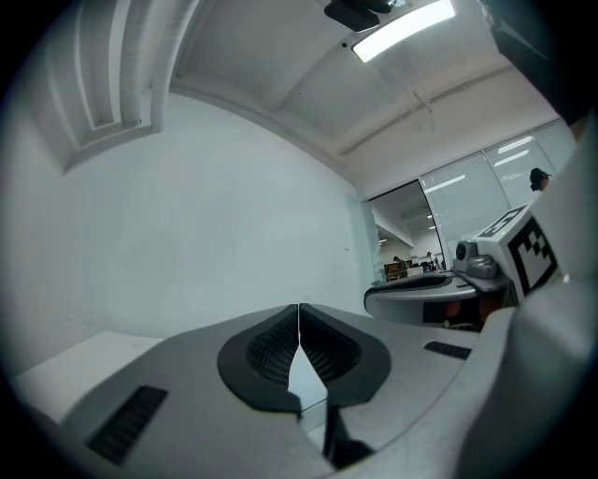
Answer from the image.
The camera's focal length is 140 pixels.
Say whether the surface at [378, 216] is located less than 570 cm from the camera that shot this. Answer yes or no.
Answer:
Yes.
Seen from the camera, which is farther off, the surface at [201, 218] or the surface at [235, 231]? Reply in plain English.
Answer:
It would be the surface at [235, 231].
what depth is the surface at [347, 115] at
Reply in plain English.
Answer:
Looks like 151.0 cm.
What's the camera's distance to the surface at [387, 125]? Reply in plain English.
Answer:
Estimated at 148.4 cm.
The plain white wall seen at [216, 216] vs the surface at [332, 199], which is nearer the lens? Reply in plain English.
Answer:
The plain white wall seen at [216, 216] sits closer.
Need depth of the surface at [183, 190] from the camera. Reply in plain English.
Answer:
It's about 62.0 cm away.
